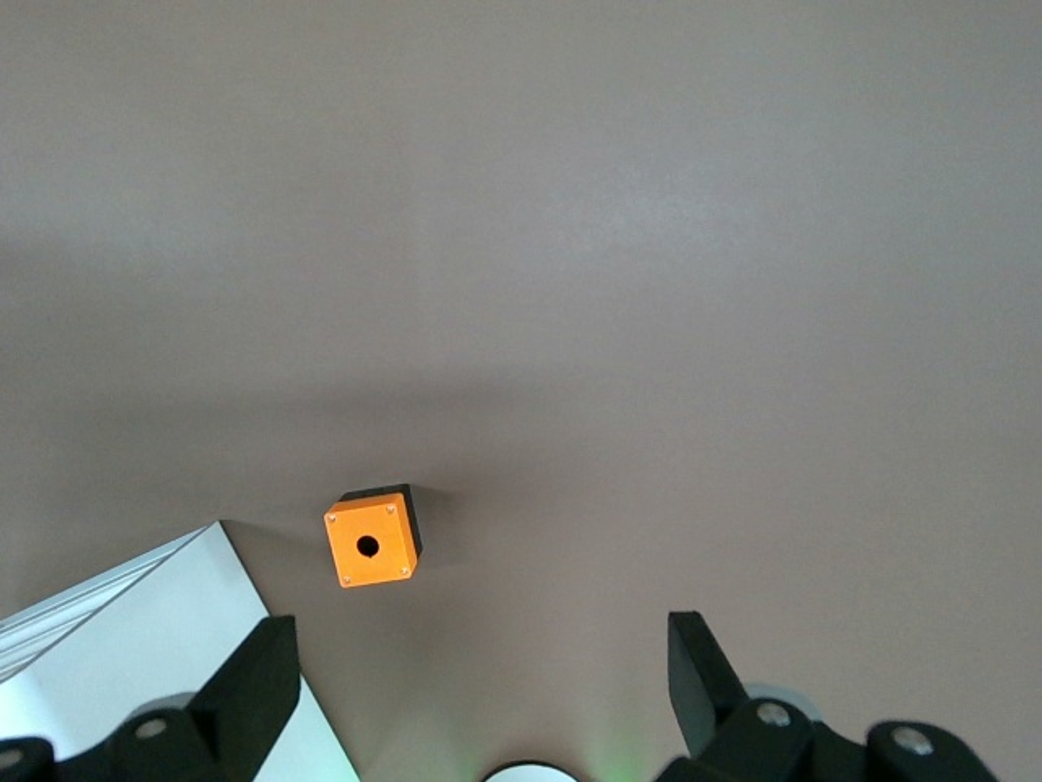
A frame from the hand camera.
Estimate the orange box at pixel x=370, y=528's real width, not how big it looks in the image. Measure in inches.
3.3 in
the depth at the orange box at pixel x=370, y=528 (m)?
0.605 m
